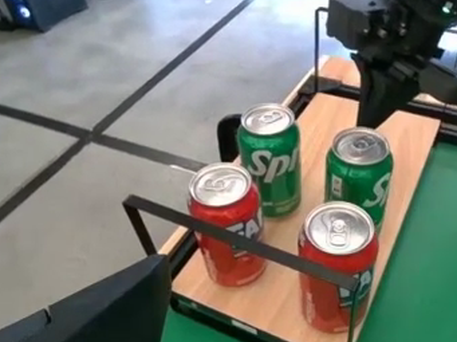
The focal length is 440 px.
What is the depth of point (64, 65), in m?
2.874
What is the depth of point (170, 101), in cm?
247.4
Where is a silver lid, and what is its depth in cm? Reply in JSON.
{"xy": [338, 225], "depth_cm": 35.1}
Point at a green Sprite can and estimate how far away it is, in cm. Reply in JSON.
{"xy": [270, 136], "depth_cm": 43.7}
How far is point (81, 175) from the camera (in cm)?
202.4
